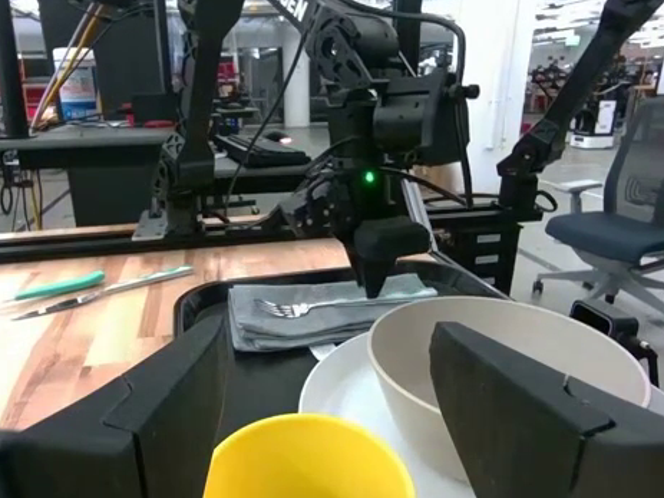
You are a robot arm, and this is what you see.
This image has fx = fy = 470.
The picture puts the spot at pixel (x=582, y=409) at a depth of 67 mm.
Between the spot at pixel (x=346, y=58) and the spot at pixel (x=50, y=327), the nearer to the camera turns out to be the spot at pixel (x=346, y=58).
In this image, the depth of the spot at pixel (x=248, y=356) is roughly 440 mm.
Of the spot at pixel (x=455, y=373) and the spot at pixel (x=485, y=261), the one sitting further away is the spot at pixel (x=485, y=261).
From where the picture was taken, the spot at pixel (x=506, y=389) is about 77 mm away.
